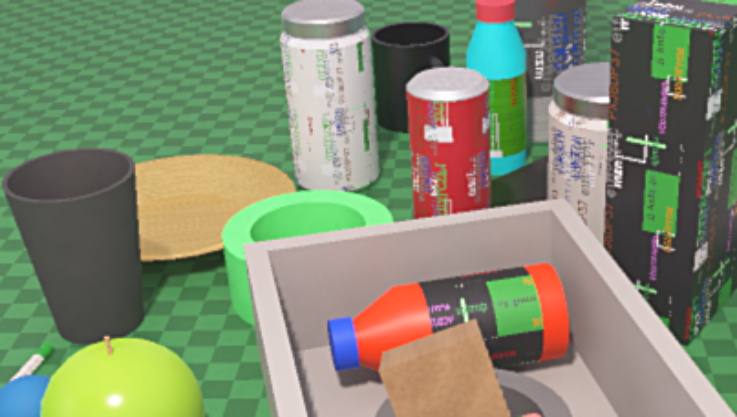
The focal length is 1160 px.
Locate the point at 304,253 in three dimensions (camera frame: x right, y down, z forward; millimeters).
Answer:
(-38, 27, 690)

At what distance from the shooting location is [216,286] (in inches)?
31.65

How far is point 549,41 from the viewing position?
95.2 centimetres

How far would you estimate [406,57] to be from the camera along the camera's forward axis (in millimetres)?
995

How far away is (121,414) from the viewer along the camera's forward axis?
0.569m

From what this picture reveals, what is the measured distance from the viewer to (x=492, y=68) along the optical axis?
0.898 metres

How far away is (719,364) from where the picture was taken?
2.218 ft

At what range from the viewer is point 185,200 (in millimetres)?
922

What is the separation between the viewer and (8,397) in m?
0.629

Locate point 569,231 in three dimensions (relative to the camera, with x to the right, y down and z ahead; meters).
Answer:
(0.118, 0.013, 0.681)

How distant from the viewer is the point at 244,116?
1.087 meters
